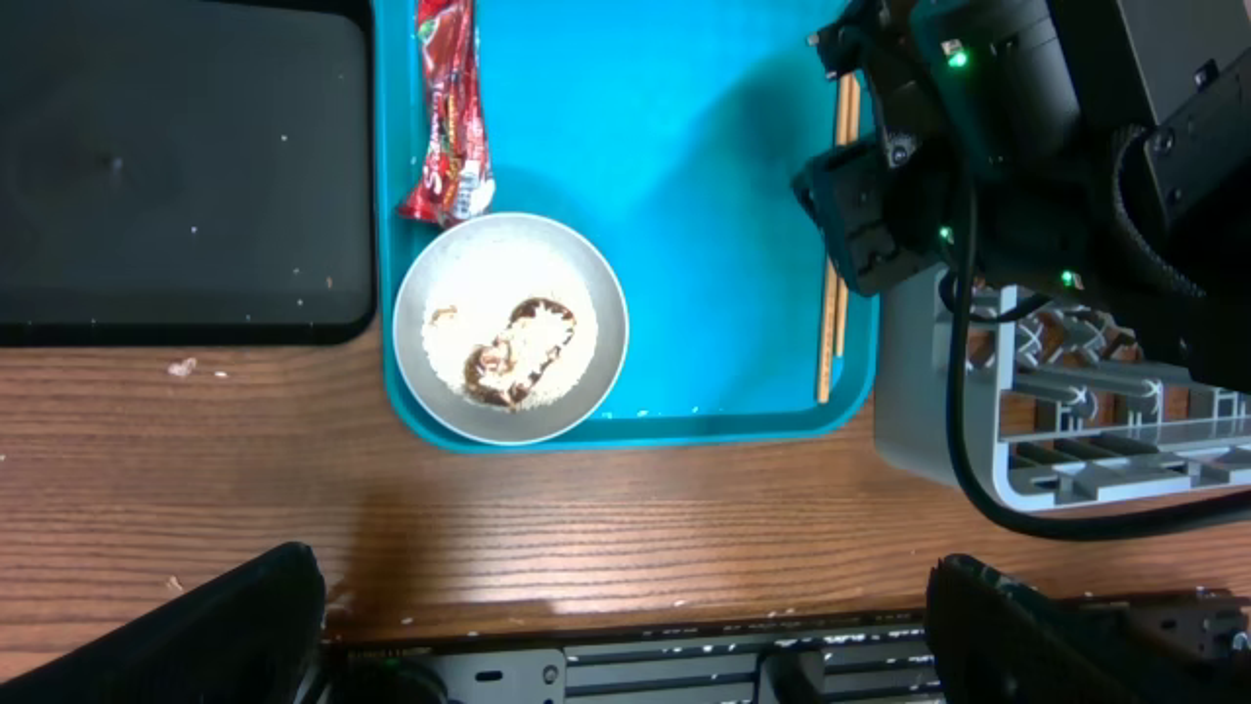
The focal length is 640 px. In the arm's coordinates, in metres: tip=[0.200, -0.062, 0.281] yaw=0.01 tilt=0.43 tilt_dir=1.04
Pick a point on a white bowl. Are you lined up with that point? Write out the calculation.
White bowl: pixel (511, 327)
Where the gripper would land: (515, 373)
Gap right in the picture: about -0.002 m
Gap up in the picture: about 0.024 m
Picture right, in the arm's axes = (cos(yaw), sin(yaw)) = (cos(0.01), sin(0.01)) = (1.000, 0.010)
Picture up, in the arm's axes = (-sin(yaw), cos(yaw)) = (-0.010, 1.000)
Move = gap right * picture right + gap up * picture up = -0.002 * (1.000, 0.010) + 0.024 * (-0.010, 1.000) = (-0.002, 0.024) m
Goal = tip + move = (0.200, -0.062) + (-0.002, 0.024) = (0.198, -0.038) m
Length of the move = sqrt((-0.002)^2 + 0.024^2) = 0.024 m
Lined up (within 0.02 m)? 0.024 >= 0.02, so no
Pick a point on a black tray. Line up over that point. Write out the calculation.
Black tray: pixel (186, 167)
Where the gripper would land: (515, 373)
Gap right in the picture: about -0.167 m
Gap up in the picture: about 0.107 m
Picture right, in the arm's axes = (cos(yaw), sin(yaw)) = (cos(0.01), sin(0.01)) = (1.000, 0.010)
Picture up, in the arm's axes = (-sin(yaw), cos(yaw)) = (-0.010, 1.000)
Move = gap right * picture right + gap up * picture up = -0.167 * (1.000, 0.010) + 0.107 * (-0.010, 1.000) = (-0.168, 0.105) m
Goal = tip + move = (0.200, -0.062) + (-0.168, 0.105) = (0.032, 0.043) m
Length of the move = sqrt((-0.168)^2 + 0.105^2) = 0.198 m
Lined up already (within 0.02 m)? 0.198 >= 0.02, so no
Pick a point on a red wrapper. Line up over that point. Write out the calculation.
Red wrapper: pixel (448, 108)
Where the gripper would land: (515, 373)
Gap right in the picture: about -0.034 m
Gap up in the picture: about 0.135 m
Picture right, in the arm's axes = (cos(yaw), sin(yaw)) = (cos(0.01), sin(0.01)) = (1.000, 0.010)
Picture up, in the arm's axes = (-sin(yaw), cos(yaw)) = (-0.010, 1.000)
Move = gap right * picture right + gap up * picture up = -0.034 * (1.000, 0.010) + 0.135 * (-0.010, 1.000) = (-0.035, 0.135) m
Goal = tip + move = (0.200, -0.062) + (-0.035, 0.135) = (0.165, 0.073) m
Length of the move = sqrt((-0.035)^2 + 0.135^2) = 0.139 m
Lined up already (within 0.02 m)? 0.139 >= 0.02, so no
